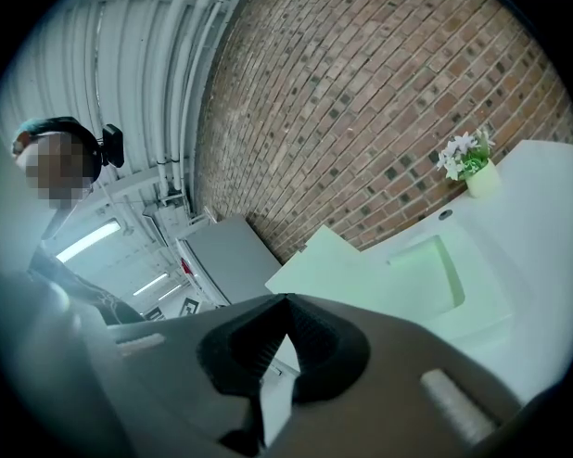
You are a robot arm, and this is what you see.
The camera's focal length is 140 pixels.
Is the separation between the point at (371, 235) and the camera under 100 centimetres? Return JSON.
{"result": true}
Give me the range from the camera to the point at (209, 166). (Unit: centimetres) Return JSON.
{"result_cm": 129.9}
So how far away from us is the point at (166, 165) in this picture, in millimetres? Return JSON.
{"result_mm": 1210}
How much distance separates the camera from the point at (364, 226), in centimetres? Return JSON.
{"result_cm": 64.0}
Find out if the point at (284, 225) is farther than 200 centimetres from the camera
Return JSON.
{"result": false}
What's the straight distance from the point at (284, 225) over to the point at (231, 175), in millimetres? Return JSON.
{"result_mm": 650}
